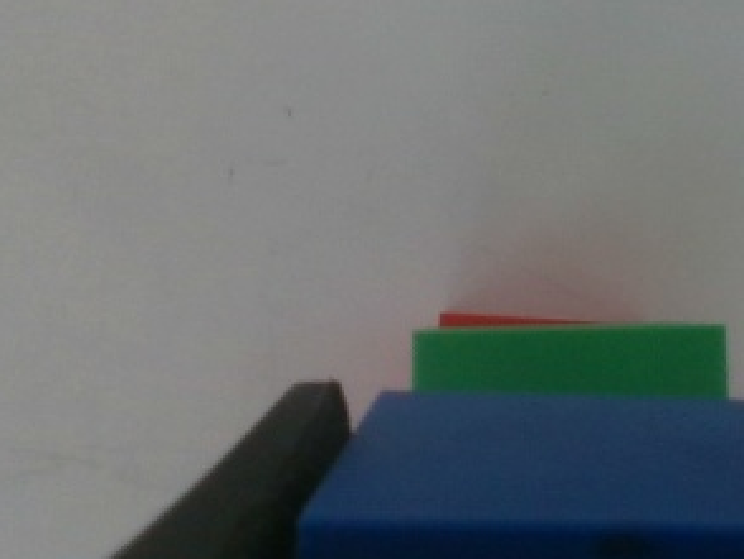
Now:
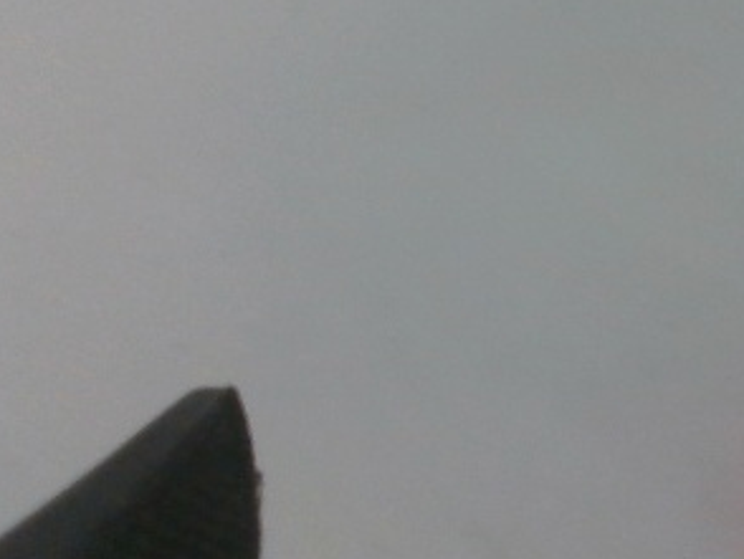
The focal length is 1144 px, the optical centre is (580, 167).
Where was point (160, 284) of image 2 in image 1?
out of view
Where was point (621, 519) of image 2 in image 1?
[149, 387]
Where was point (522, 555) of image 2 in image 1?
out of view
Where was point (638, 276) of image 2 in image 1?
[265, 38]
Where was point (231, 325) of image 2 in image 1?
out of view
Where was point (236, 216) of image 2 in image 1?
out of view
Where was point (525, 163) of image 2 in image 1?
out of view
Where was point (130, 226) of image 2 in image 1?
out of view
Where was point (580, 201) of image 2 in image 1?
out of view
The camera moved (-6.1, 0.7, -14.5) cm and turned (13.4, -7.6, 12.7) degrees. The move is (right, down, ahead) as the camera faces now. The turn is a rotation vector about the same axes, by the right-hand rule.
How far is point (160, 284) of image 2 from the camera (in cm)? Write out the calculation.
Match in image 1: out of view, so can't triangulate
Depth by eye ~ 44.4 cm
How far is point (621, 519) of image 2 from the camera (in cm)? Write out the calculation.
Match in image 1: (149, 387)
Lens distortion: small
Corrected for the turn = (149, 387) rotated by (-13.4, 7.6, -12.7) degrees = (377, 747)
Shift in x = 377 - 621 = -244 px
Pixels from centre = 377 - 580 = -203 px
Depth = (focal length * move right - pixels from centre * move ahead) / shift = (1144 * (-6.1) - (-203) * (-14.5)) / (-244) = (-6978.4 - 2943.5) / (-244) = -9921.9 / (-244) = 40.7 cm
